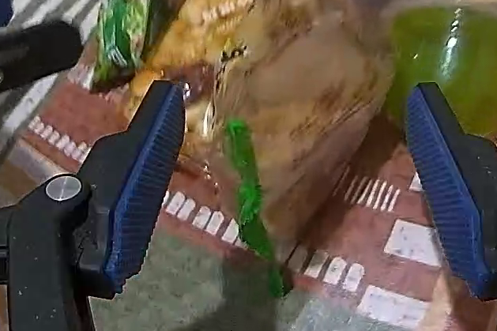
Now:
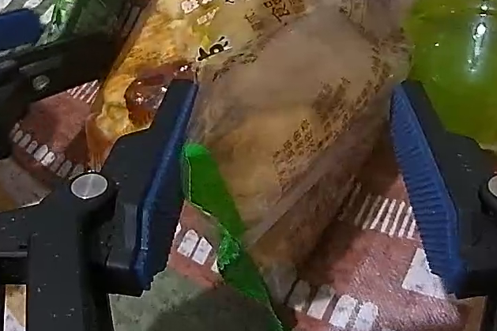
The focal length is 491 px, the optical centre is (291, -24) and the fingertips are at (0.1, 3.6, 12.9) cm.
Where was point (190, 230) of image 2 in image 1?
[203, 206]
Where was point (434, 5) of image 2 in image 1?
[415, 20]
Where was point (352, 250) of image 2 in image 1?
[343, 221]
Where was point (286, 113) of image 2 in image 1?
[295, 107]
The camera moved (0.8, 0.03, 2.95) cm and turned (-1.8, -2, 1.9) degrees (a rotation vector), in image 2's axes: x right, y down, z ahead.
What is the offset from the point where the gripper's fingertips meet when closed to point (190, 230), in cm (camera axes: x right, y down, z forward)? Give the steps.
In image 1: (203, 206)
Lens distortion: too large to triangulate
Estimated depth ≈ 13.4 cm
Right of the camera ≈ -3.1 cm
Down from the camera ≈ 7.8 cm
Offset = (right, down, depth) - fingertips = (-3.1, 7.8, 13.4) - (0.1, 3.6, 12.9) = (-3.2, 4.2, 0.5) cm
Is that point where the fingertips would close? no
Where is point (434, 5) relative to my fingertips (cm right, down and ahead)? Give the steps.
In image 1: (415, 20)
Lens distortion: small
Corrected for the turn = (415, 20) rotated by (1.8, 2, -1.9) degrees = (434, 0)
Parallax in y = 0 - 5 = -5 px, too small to triangulate
Estimated depth ≈ 12.8 cm
Right of the camera ≈ 3.9 cm
Down from the camera ≈ 0.8 cm
Offset = (right, down, depth) - fingertips = (3.9, 0.8, 12.8) - (0.1, 3.6, 12.9) = (3.8, -2.8, -0.1) cm
Is that point where the fingertips would close? no
